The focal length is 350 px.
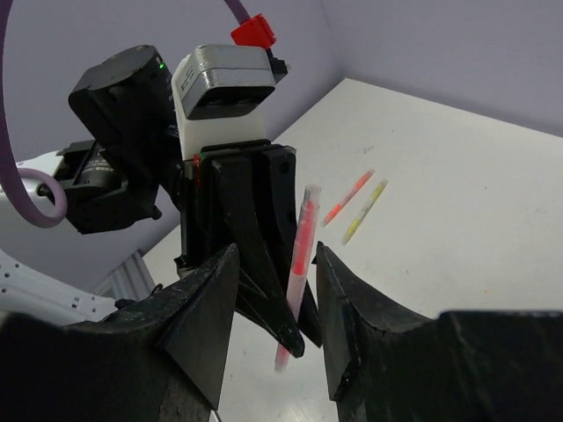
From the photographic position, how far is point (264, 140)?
229 mm

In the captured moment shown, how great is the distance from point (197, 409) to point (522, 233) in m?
0.55

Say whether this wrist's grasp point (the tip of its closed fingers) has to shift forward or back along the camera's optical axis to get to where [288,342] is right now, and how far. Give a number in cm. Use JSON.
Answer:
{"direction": "forward", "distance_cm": 5.6}

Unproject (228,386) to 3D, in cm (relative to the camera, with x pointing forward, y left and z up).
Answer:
(54.2, 9.5, -27.9)

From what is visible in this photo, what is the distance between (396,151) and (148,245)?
2.034 ft

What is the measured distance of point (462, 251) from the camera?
1.696ft

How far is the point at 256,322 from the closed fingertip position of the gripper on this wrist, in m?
0.09

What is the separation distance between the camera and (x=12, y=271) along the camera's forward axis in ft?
1.38

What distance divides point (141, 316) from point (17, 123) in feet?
2.33

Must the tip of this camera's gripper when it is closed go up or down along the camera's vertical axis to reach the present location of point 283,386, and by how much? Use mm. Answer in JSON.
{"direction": "down", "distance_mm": 242}

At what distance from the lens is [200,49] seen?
166 millimetres

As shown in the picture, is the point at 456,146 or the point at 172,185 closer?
the point at 172,185

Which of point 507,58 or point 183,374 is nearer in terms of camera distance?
point 183,374

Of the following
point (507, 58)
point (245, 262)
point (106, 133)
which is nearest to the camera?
point (245, 262)

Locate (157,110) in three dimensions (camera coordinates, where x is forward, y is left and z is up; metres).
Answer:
(0.243, 0.092, 0.070)

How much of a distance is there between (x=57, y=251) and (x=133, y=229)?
0.16m

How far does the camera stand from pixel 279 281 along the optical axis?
0.718 ft

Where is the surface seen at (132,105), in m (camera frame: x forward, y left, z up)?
(0.233, 0.106, 0.071)

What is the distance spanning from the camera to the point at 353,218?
63.8 centimetres

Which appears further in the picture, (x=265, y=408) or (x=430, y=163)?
(x=430, y=163)

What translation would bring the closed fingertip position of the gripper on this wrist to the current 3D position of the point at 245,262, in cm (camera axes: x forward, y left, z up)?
(5.8, 2.0, -1.3)

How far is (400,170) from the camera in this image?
2.164 feet

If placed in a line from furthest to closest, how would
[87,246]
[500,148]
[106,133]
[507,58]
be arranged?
1. [87,246]
2. [500,148]
3. [507,58]
4. [106,133]

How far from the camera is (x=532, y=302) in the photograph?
439 mm

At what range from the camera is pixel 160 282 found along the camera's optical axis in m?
0.75

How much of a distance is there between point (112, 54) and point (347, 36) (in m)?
0.53

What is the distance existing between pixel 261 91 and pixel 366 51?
729mm
